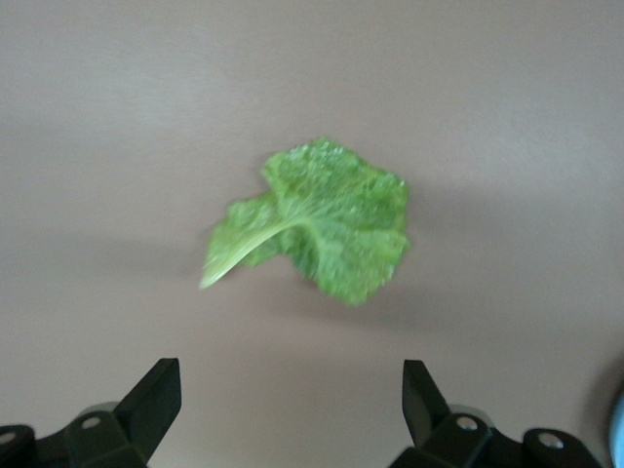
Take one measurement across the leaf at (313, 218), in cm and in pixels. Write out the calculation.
True span ≈ 14.4 cm
Edges: (229, 209), (404, 229)
Apparent span = √((404 - 229)² + (229 - 209)²) = 176 px
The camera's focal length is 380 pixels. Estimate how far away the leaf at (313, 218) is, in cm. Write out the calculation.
Depth = focal length × true span / apparent span = 380 × 14.4 / 176 = 31.1 cm
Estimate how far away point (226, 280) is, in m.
0.320
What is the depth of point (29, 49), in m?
0.270
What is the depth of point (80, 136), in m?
0.286
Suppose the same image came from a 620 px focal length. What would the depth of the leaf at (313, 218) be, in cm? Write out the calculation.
Depth = focal length × true span / apparent span = 620 × 14.4 / 176 = 50.7 cm
